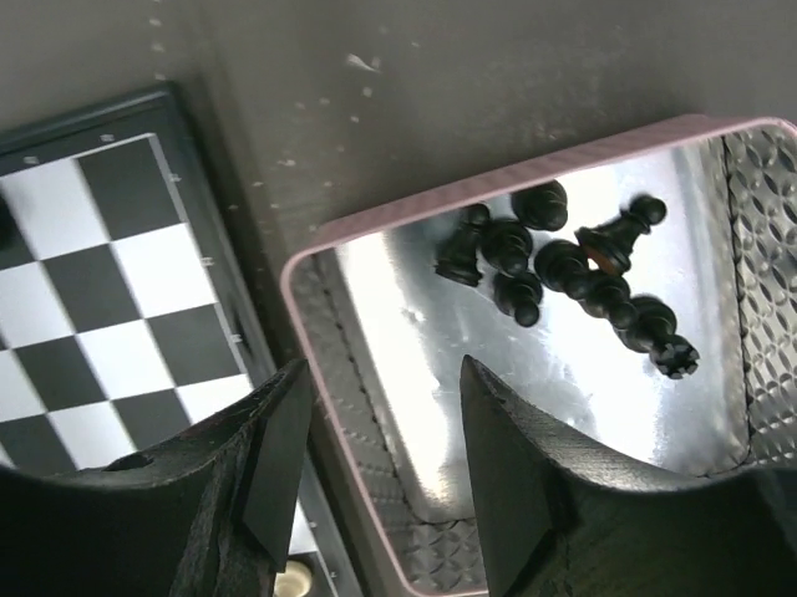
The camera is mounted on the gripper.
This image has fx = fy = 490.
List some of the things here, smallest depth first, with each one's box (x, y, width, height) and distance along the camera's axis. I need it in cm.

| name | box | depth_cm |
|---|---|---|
| black chess piece | [511, 180, 57, 51] | 18.1 |
| pink metal tray | [280, 116, 517, 480] | 18.3 |
| black chess piece | [575, 195, 91, 81] | 18.7 |
| black chess piece | [482, 219, 51, 57] | 18.8 |
| black chess piece | [616, 296, 84, 83] | 19.4 |
| black chess piece | [493, 271, 50, 56] | 19.5 |
| black chess piece | [579, 270, 59, 61] | 19.6 |
| black chess piece | [534, 240, 58, 60] | 19.6 |
| black chess piece | [436, 204, 55, 83] | 20.0 |
| black chess piece | [0, 195, 16, 55] | 20.5 |
| black and white chessboard | [0, 136, 252, 338] | 21.8 |

